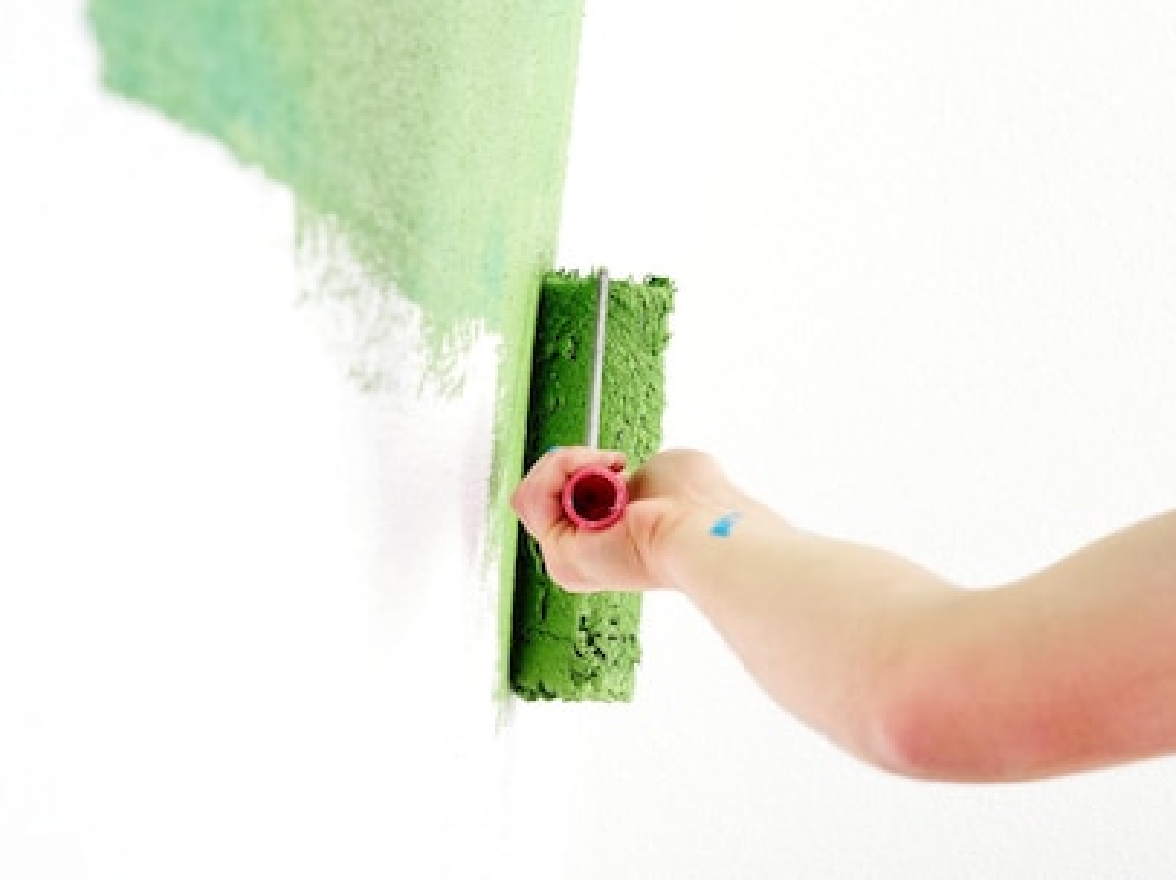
> What is the distance between the camera and the spot at (818, 453) (meters)?
1.81
> Say the depth of the paint roller at (606, 415). Use meters.
1.37
> what is distance of the spot at (925, 398) to the camera
Use meters.
1.81
> How much distance lies between the spot at (925, 398) and the paint roller at (606, 415), point to point (meters)?
0.49
> Could you estimate how far the spot at (1125, 293) is from the camera (meters)?
1.82
> I need the actual distance from the spot at (818, 453) to the spot at (858, 450), not the on-screen one. Use meters.
0.03
> distance camera the spot at (858, 450)
Use meters.
1.81
